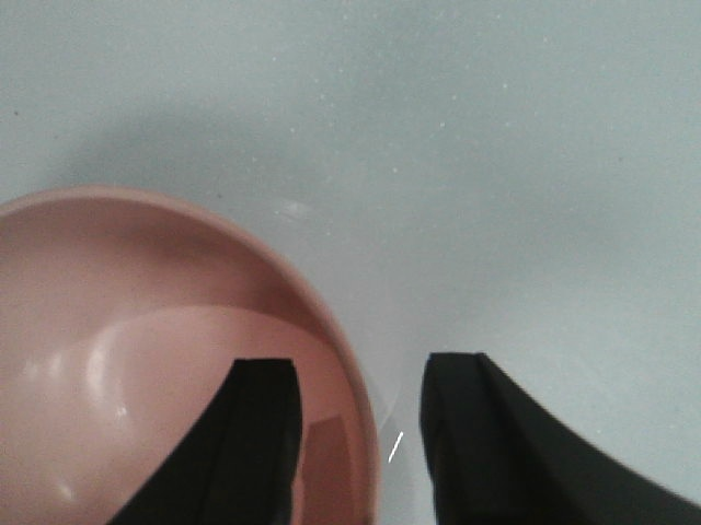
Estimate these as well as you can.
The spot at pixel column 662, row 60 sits 6 inches from the camera.
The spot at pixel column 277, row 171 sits 7 inches from the camera.
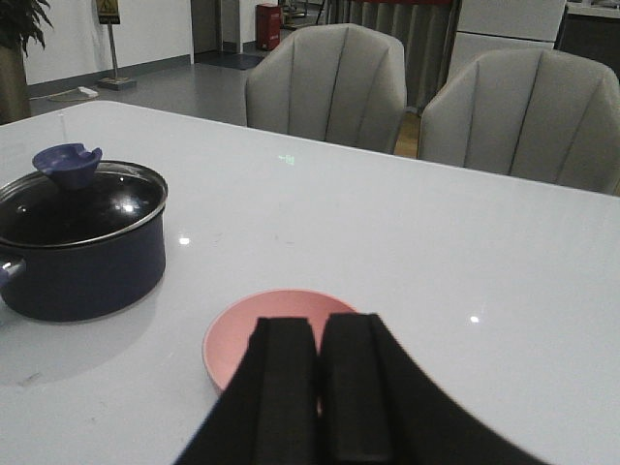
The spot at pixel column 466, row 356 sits 18 inches from the camera.
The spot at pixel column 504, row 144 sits 50 inches from the camera.
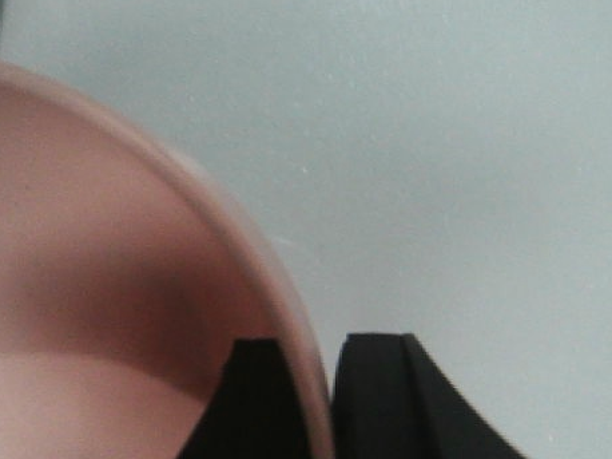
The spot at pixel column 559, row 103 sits 10 inches from the camera.
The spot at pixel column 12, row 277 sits 6 inches from the camera.
